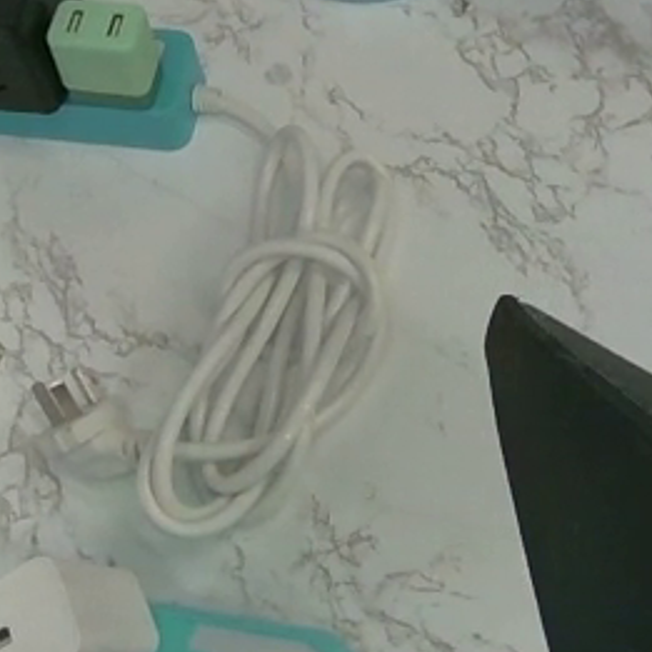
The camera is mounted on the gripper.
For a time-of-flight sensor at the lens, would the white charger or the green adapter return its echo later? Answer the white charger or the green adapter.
the green adapter
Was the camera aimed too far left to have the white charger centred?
no
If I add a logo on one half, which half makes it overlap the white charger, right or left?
left
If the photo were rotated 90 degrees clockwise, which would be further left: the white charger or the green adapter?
the white charger
